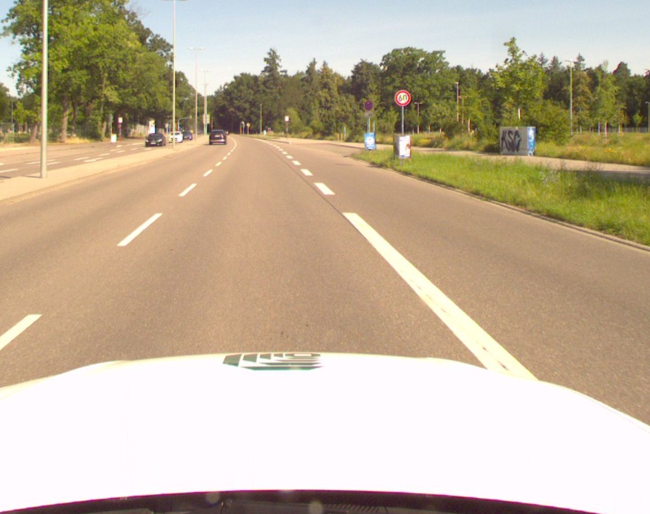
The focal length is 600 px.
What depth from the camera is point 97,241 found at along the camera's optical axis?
8.11m

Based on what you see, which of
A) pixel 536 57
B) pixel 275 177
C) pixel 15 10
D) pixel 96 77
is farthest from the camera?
pixel 96 77

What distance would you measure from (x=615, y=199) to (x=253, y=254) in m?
7.76

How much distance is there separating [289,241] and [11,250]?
3665 millimetres

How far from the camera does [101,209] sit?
37.3ft

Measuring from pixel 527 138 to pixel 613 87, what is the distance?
3221 centimetres

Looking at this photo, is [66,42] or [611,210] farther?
[66,42]

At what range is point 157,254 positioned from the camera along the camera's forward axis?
736 centimetres

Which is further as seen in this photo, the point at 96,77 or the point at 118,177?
the point at 96,77

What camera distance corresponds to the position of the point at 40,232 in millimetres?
8989

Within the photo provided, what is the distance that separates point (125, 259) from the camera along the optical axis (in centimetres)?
707

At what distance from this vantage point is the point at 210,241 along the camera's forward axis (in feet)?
27.0

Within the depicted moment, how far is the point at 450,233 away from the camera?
917 cm

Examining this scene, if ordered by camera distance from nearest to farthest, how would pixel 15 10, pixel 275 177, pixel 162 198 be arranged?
pixel 162 198
pixel 275 177
pixel 15 10

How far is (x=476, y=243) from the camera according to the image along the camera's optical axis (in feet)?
27.9

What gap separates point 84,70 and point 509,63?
4804 centimetres

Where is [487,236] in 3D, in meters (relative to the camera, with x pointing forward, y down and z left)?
(9.08, -0.34, -2.29)

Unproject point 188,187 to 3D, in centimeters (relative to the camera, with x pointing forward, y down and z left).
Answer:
(1583, -184, 372)

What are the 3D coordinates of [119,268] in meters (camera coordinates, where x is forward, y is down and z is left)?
(6.63, 0.13, 2.31)

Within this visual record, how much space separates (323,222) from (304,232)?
3.01ft

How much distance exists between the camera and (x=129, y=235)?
8.62 m

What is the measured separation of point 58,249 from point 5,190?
7.87 metres

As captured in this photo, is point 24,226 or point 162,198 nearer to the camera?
point 24,226
